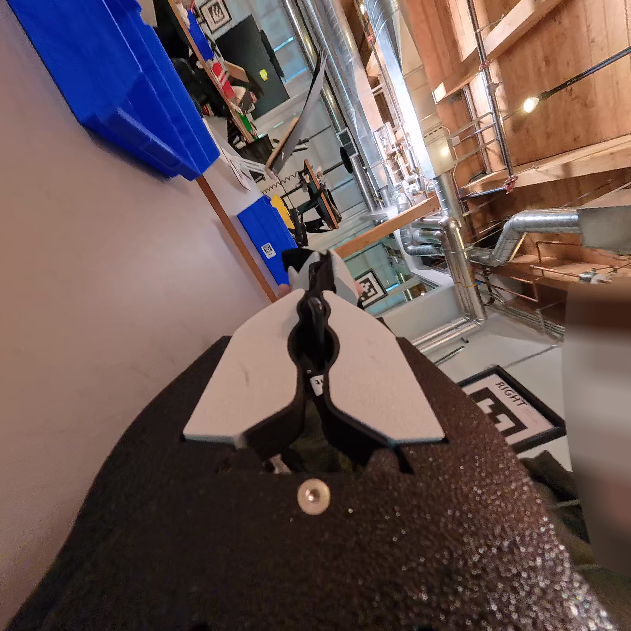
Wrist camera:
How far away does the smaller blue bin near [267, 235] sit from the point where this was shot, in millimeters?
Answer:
About 804 millimeters from the camera.
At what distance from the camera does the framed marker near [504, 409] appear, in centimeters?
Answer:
Its depth is about 68.8 centimeters.
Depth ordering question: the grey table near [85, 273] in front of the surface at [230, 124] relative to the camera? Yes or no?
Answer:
yes
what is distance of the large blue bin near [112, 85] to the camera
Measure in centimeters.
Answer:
That's 30.2 centimeters.
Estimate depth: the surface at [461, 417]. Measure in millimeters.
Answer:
It's about 68 millimeters away.
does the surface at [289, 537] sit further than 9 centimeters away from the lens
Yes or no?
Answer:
no
